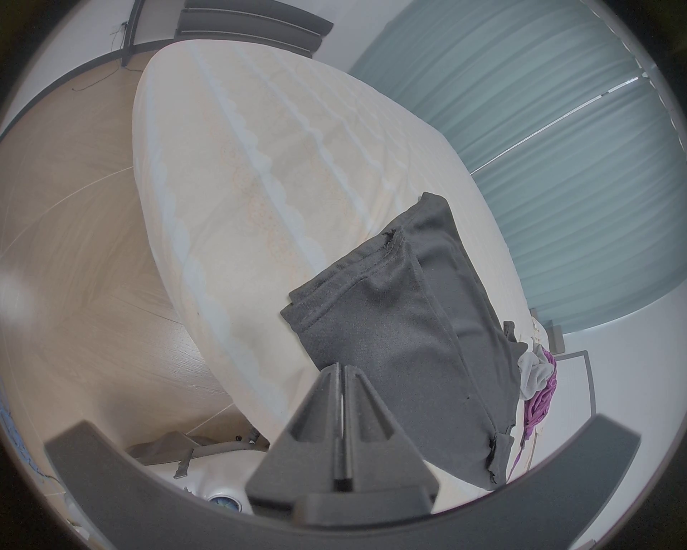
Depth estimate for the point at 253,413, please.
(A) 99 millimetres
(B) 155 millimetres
(A)
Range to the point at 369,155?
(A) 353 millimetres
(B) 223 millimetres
(B)
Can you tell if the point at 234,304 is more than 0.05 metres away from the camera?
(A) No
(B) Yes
(B)
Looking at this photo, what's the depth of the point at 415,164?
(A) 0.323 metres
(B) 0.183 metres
(A)
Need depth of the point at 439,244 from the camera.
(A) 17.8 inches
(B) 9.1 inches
(B)
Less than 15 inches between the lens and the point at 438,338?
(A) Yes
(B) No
(A)
